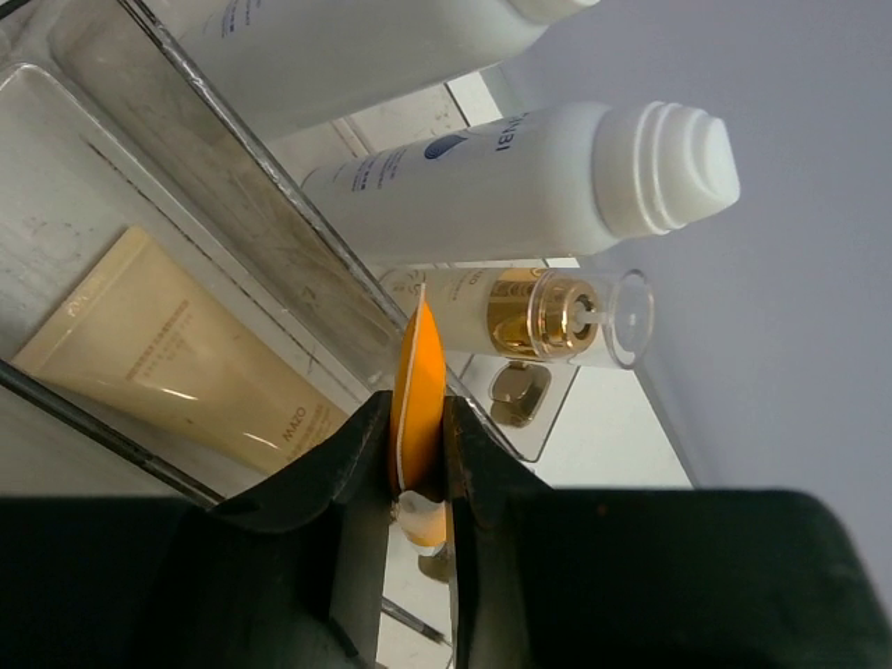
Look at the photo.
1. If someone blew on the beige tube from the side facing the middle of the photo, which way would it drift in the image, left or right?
Left
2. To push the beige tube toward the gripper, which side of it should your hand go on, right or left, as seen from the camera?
Left
